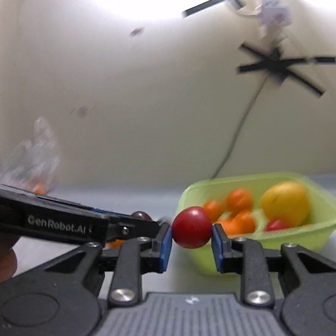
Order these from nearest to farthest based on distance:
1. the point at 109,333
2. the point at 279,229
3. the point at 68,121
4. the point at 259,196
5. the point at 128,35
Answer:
the point at 109,333 → the point at 279,229 → the point at 259,196 → the point at 128,35 → the point at 68,121

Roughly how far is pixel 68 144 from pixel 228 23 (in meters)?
0.551

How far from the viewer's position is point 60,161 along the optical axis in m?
0.678

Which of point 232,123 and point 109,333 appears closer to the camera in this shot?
point 109,333

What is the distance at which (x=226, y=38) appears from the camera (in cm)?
44.2

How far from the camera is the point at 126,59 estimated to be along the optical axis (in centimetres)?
52.6

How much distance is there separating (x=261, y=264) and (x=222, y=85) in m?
0.468

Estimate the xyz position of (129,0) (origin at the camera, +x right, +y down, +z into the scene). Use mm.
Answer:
(-113, -437, 479)

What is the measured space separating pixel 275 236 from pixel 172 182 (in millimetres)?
411

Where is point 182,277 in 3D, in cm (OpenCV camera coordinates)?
(1.3, 11.5, 22.0)

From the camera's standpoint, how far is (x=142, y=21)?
48.7 centimetres

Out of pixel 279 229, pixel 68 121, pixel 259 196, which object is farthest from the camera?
pixel 68 121

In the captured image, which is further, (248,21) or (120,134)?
(120,134)

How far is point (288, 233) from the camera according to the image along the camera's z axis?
0.171 metres

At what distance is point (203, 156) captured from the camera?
53.2 centimetres

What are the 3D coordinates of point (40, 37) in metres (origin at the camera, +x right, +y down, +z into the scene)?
(-0.436, -0.433, 0.587)

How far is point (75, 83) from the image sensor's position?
1.933ft

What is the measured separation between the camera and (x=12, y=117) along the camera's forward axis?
711mm

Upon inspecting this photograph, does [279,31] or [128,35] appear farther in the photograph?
[128,35]

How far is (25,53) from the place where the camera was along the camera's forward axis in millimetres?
623

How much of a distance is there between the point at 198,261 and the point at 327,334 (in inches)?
7.63

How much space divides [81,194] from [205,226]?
52.1 centimetres

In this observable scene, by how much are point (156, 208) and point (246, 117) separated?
0.275 metres
